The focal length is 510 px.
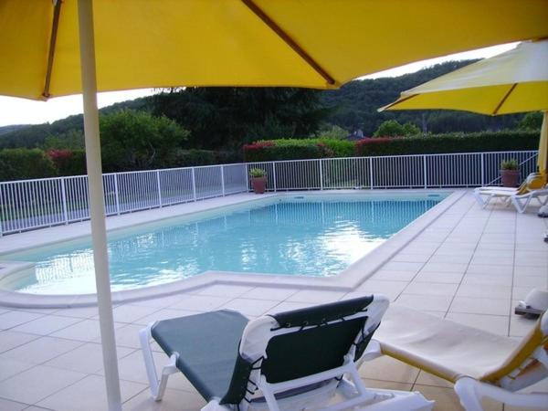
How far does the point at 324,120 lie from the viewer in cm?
2680

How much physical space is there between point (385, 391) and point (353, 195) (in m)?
13.1

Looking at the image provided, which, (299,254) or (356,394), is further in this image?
(299,254)

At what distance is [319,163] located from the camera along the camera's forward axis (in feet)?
55.1

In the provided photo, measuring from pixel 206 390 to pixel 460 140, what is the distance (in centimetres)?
1483

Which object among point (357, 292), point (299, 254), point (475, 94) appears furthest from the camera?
point (299, 254)

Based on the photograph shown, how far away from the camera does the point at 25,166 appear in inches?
544

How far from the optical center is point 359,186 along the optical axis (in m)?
16.6

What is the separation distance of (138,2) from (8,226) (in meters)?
9.25

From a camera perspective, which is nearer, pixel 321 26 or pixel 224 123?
pixel 321 26

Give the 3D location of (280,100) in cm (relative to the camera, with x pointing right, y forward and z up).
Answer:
(34, 2488, 519)

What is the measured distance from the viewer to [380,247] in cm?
666

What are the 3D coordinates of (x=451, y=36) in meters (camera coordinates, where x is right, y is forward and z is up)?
(0.75, 2.13, 0.71)

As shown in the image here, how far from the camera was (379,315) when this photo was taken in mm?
2152

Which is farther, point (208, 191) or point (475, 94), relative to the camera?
point (208, 191)

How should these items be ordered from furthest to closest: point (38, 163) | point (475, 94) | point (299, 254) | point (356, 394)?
point (38, 163)
point (299, 254)
point (475, 94)
point (356, 394)

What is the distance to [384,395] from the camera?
7.40ft

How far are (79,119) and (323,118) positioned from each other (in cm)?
1427

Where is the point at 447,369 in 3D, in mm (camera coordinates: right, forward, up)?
(770, 2238, -725)

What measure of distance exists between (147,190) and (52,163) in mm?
3422

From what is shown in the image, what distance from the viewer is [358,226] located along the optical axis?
10.6 metres

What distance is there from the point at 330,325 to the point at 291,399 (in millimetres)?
394

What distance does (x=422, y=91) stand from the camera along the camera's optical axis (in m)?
4.12
